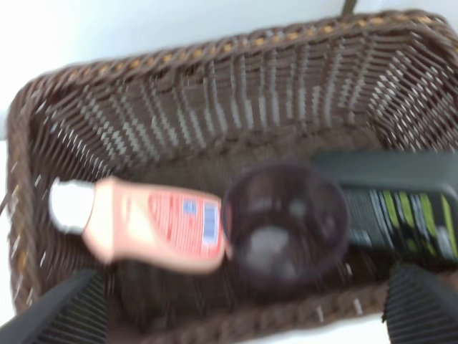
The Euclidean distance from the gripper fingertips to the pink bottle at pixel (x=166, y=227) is 15.9 cm.
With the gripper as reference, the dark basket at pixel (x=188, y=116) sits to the left.
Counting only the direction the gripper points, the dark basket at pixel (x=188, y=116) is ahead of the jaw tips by 21.4 cm.
